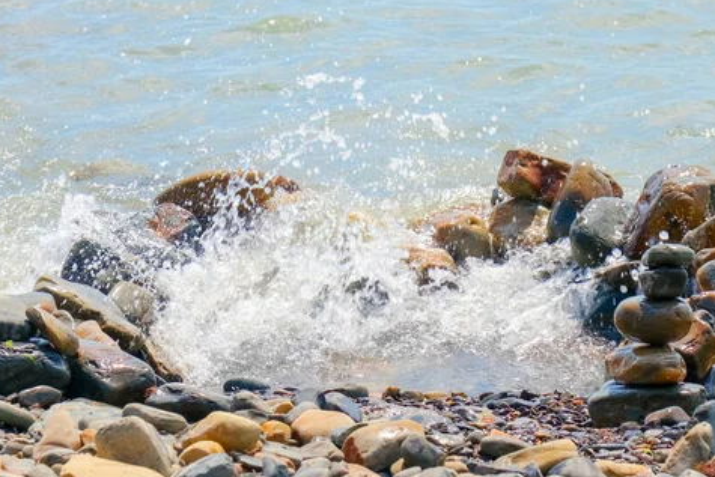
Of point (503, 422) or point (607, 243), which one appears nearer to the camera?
point (503, 422)

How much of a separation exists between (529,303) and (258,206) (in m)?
3.01

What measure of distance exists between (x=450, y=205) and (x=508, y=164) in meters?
1.46

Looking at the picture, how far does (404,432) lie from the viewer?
878 centimetres

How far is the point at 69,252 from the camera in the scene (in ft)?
48.1

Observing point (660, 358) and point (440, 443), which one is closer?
point (440, 443)

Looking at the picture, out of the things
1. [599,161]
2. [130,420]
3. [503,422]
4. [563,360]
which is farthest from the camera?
[599,161]

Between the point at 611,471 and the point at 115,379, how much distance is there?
2.68 meters

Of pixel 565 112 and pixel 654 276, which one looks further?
pixel 565 112

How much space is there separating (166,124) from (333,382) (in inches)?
371

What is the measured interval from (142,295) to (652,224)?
9.46 feet

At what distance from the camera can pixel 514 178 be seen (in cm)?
1645

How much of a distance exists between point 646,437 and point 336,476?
2.13 metres

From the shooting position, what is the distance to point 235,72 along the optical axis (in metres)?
23.9

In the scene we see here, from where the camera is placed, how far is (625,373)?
11.0 metres

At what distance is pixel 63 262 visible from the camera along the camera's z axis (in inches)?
584

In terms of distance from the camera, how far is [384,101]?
22.1 m

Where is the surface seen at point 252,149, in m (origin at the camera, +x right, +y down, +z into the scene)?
(-0.86, -0.72, 20.63)

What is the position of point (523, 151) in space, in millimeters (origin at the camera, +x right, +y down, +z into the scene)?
(1084, -572, 16582)

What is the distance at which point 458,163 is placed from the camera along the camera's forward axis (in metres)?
19.8

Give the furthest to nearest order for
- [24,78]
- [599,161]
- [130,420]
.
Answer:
[24,78] > [599,161] > [130,420]

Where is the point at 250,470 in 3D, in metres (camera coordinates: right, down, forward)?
(-0.36, 0.77, 8.45)

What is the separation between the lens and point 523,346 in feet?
44.3
